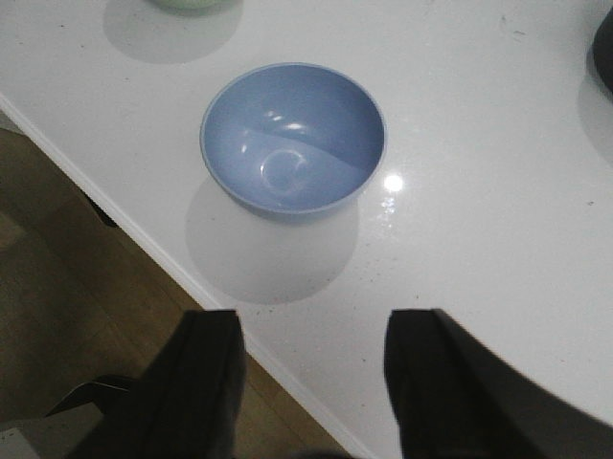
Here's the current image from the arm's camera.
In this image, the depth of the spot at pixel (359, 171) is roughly 36.4 cm.
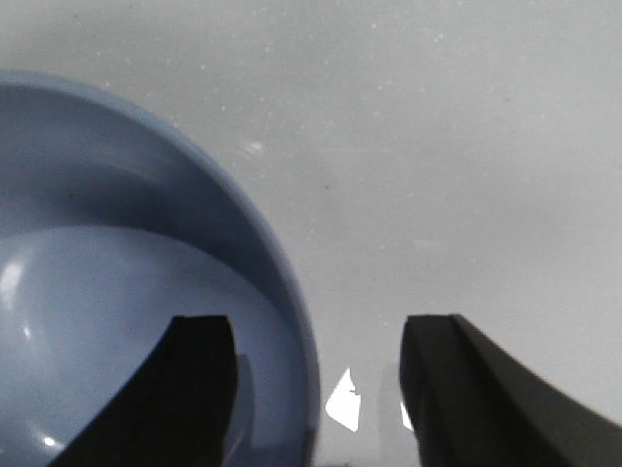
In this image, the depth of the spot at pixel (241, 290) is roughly 15.8 cm.
